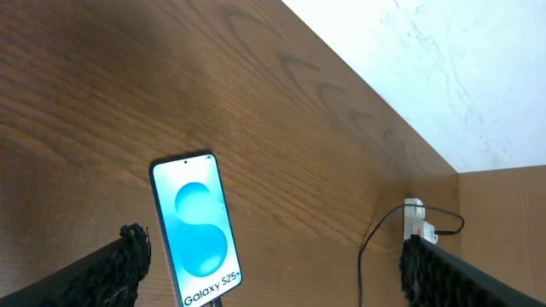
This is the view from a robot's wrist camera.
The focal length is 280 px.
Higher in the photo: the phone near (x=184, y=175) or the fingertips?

the phone near (x=184, y=175)

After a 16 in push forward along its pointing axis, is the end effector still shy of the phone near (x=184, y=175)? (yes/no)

no

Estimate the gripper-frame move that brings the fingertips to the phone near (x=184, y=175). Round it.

left by 10 cm, down by 8 cm and forward by 18 cm

